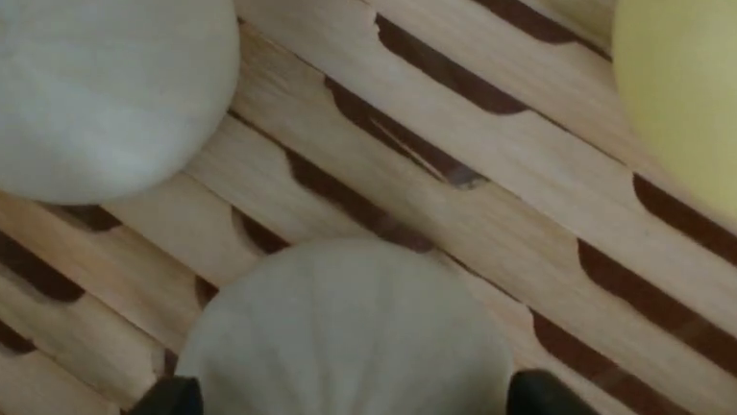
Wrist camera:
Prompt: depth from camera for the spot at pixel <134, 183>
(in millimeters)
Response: 141

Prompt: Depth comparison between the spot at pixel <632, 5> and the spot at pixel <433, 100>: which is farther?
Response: spot at pixel <433, 100>

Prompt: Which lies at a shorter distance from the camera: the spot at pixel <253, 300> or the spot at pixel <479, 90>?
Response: spot at pixel <253, 300>

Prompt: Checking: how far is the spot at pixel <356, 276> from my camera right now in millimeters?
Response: 126

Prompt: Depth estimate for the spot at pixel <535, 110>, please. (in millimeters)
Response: 152

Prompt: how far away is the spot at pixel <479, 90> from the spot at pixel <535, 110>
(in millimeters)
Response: 10

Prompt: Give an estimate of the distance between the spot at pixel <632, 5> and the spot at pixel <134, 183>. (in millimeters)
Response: 81

